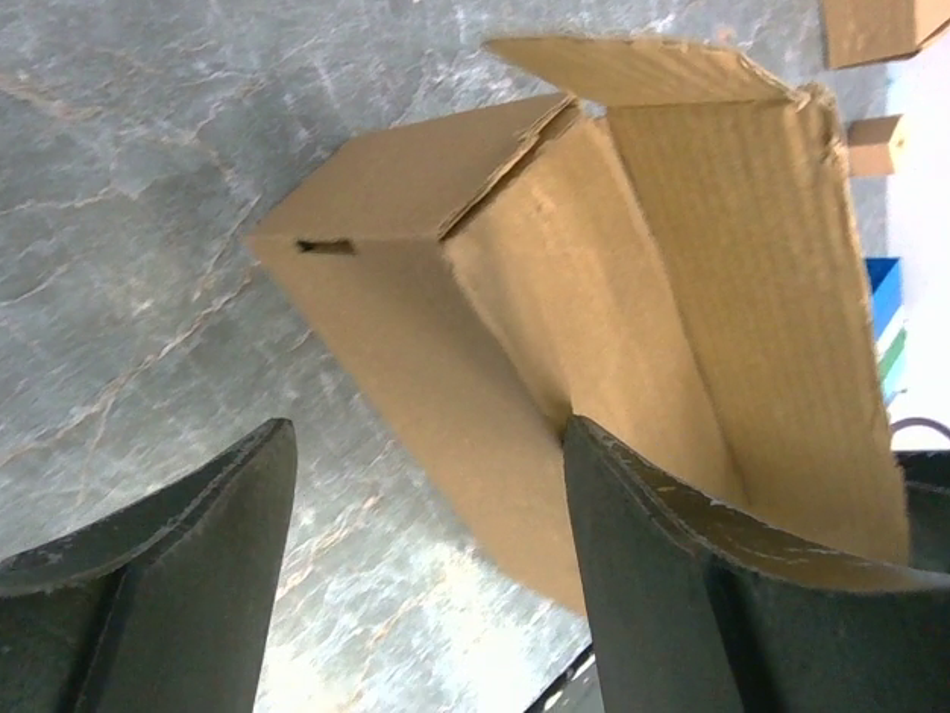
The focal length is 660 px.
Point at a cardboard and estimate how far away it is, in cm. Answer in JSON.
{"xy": [877, 135], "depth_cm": 45.6}
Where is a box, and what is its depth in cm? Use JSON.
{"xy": [544, 264], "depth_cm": 13.5}
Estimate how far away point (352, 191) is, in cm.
16.6
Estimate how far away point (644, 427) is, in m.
0.159
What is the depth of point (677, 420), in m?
0.165
